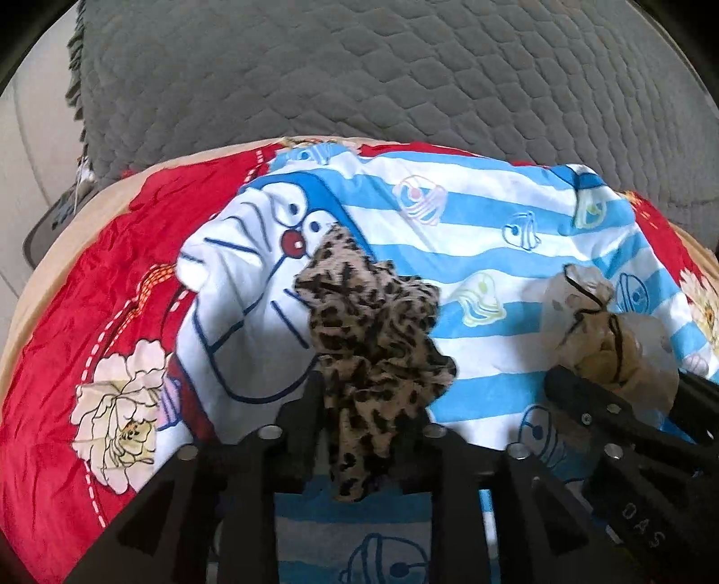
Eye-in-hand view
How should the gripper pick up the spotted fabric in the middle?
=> Pinch a bunched fold of it gently and lift slowly so it doesn't drag the bedding underneath.
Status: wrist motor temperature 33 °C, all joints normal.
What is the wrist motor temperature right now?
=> The wrist motor temperature is 33 °C.
Calculate the distance from the beige cloth at (x=593, y=324) to the leopard-print cloth at (x=373, y=324). No need to be exact. Tell me briefly.
=> Approximately 11 cm.
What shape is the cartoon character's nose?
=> Round, like a ball
What's the z-distance of pixel (x=303, y=435) from the camera? No need to be exact. Tell me briefly.
=> 8 cm or so.
Find how much deeper the blue-and-white striped cartoon sheet at (x=494, y=252) is than the leopard-print cloth at (x=373, y=324) in this image. No need to be exact. Answer in a sentence.
=> My estimate is 7 cm.
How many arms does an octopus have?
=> An octopus has eight arms.
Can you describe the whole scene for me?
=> Layers of patterned bedding or fabric lie in front of a grey quilted surface, with a red floral piece and a blue-and-white cartoon print. A crumpled animal-print cloth sits in the middle, and a tan bundle in what looks like a clear plastic bag is on the right. Black gripper parts reach in from the bottom and the right.
Tell me if the beige cloth at (x=593, y=324) is beyond 4 cm from the camera. Write 1 for yes and 0 for no.
=> 1
